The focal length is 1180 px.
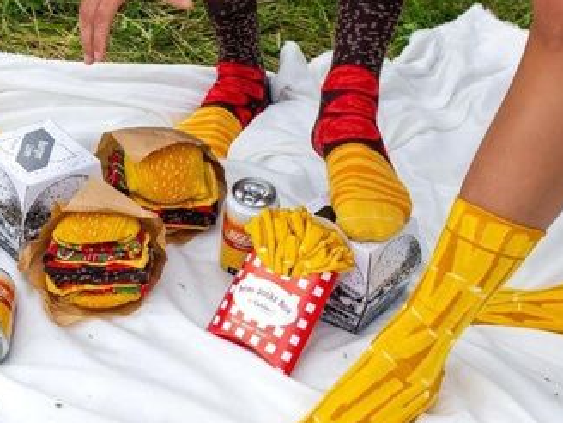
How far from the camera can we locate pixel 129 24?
259 cm

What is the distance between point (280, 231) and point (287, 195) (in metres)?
0.36

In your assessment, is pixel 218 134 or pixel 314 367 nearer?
pixel 314 367

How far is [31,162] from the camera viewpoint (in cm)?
168

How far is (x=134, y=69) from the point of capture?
90.5 inches

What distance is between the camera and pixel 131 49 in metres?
2.52

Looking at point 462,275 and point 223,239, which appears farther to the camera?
point 223,239

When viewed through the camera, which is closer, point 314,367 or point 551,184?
point 551,184

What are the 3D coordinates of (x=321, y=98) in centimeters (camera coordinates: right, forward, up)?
(7, 203, 19)

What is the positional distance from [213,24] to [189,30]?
41 centimetres

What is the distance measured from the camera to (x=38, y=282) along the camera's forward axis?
1.62 m

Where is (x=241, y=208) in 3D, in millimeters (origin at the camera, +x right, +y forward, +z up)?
(-57, 1668, 4)

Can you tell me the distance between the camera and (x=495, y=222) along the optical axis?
1339mm

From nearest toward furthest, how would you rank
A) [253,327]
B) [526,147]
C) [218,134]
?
[526,147]
[253,327]
[218,134]

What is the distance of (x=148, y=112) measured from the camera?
85.2 inches

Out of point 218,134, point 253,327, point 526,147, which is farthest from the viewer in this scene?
point 218,134

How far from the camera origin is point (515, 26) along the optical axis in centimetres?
255

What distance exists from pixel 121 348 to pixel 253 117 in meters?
0.72

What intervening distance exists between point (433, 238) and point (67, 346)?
65 cm

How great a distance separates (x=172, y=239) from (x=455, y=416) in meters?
0.54

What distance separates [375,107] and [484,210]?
68 centimetres

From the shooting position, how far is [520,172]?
1.32 metres

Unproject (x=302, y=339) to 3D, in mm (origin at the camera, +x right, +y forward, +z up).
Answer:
(27, 1565, -167)
